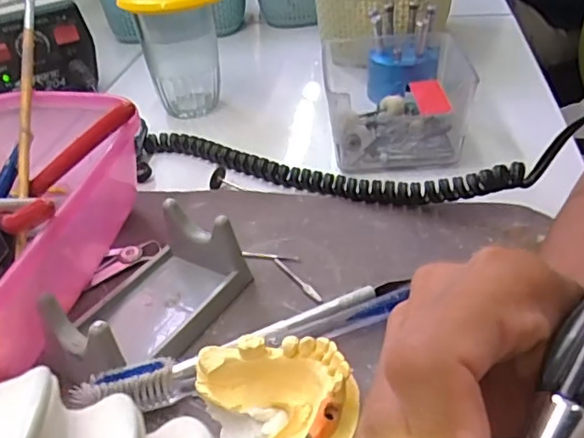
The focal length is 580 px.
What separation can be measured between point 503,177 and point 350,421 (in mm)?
169

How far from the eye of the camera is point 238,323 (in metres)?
0.291

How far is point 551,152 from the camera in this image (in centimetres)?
29.8

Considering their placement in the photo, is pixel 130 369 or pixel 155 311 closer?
pixel 130 369

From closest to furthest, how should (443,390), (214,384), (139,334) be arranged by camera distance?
(443,390) → (214,384) → (139,334)

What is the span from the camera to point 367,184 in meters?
0.365

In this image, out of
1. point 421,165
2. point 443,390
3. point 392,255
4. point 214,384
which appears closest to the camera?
point 443,390

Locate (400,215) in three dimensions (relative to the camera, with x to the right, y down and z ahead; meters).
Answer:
(0.066, -0.002, 0.354)

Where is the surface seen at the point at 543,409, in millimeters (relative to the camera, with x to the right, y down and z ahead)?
(62, 47, 142)

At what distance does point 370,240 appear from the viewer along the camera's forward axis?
33.5 centimetres

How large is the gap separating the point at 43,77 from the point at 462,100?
37.2cm

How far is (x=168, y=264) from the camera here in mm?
323

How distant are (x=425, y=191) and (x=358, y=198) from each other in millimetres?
44

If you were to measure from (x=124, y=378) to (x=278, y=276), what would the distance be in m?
0.106

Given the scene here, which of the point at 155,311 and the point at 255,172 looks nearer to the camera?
the point at 155,311

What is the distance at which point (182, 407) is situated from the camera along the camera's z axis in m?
0.253

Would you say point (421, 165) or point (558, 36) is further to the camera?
point (558, 36)

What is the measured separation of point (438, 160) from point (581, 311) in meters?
0.251

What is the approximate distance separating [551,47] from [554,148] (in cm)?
114.3

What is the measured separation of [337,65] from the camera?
1.443ft

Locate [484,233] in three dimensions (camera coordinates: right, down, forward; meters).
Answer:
(0.110, 0.008, 0.334)

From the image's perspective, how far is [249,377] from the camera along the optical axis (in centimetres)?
23.1

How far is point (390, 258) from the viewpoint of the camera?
323 millimetres
